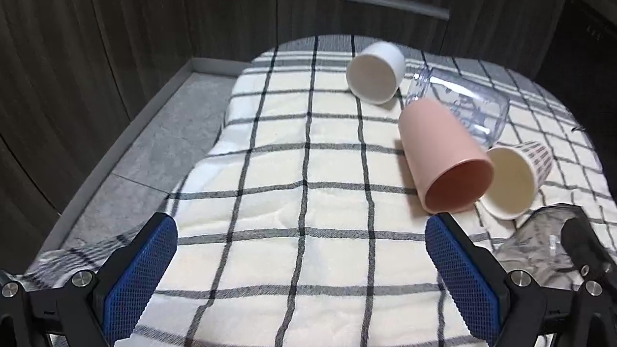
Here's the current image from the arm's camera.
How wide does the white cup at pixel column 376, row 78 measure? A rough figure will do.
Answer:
65mm.
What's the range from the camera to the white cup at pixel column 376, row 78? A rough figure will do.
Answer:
357mm.
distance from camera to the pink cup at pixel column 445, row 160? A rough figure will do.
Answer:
225mm.
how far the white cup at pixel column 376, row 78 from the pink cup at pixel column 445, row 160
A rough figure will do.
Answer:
160mm.
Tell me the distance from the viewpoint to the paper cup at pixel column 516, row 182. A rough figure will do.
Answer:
228mm.
